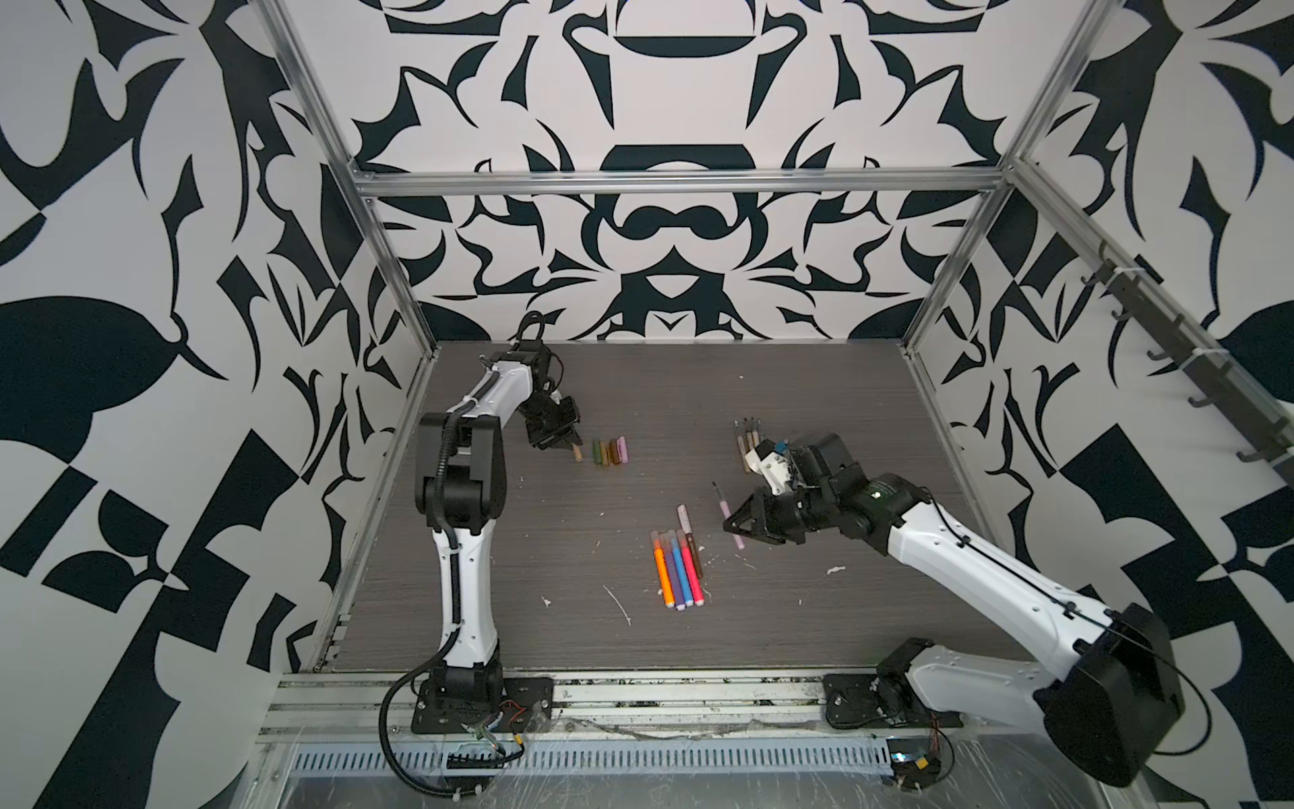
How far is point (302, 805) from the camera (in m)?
0.682
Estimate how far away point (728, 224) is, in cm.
104.3
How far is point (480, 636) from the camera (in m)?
0.649
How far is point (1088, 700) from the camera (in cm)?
40.3
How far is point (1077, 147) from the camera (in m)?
0.809
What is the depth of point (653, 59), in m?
0.812
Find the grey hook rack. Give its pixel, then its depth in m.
(1205, 368), 0.596 m
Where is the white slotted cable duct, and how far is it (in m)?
(805, 756), 0.713 m
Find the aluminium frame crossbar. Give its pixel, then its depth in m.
(584, 181), 0.972 m
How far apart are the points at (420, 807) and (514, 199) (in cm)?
98.1
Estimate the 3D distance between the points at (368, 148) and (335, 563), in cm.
75.1
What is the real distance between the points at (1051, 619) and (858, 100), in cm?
81.0
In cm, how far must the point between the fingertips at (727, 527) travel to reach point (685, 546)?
15.2
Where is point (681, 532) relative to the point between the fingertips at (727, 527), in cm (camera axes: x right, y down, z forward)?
-6.2, 4.6, 14.5
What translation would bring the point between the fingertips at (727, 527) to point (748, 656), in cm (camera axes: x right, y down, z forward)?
3.6, 20.6, 2.1
